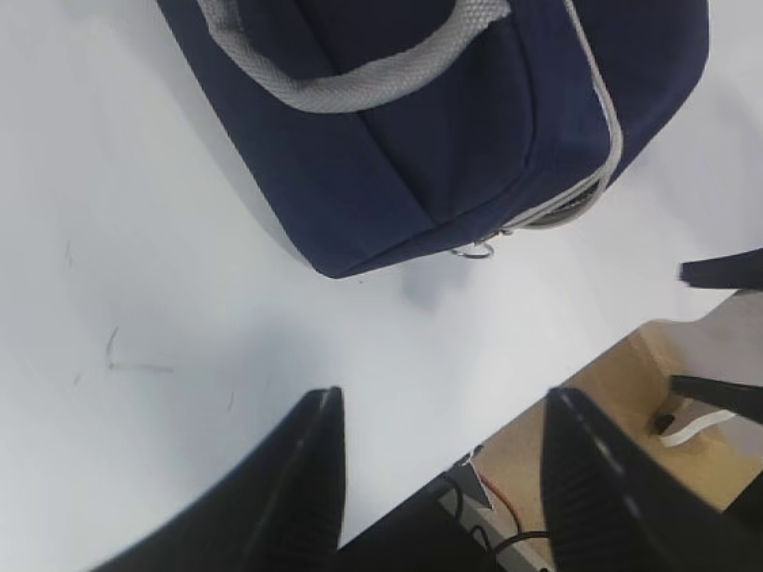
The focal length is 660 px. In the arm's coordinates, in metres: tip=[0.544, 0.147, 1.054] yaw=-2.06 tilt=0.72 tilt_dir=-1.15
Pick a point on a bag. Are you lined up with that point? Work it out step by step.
Bag: pixel (434, 106)
Going straight down, the gripper lands at: (200, 398)
Error right in the image: about 0.039 m
Error up in the image: about 0.100 m
Image right, in the arm's axes = (cos(yaw), sin(yaw)) = (cos(-2.06), sin(-2.06)) = (-0.470, -0.883)
Image up, in the arm's axes = (-sin(yaw), cos(yaw)) = (0.883, -0.470)
Move = error right * image right + error up * image up = 0.039 * (-0.470, -0.883) + 0.100 * (0.883, -0.470) = (0.070, -0.081) m
Goal = tip + move = (0.544, 0.147) + (0.070, -0.081) = (0.614, 0.066) m
Length of the move = sqrt(0.070^2 + (-0.081)^2) = 0.107 m
Lined up (within 0.02 m)? 0.107 >= 0.02, so no
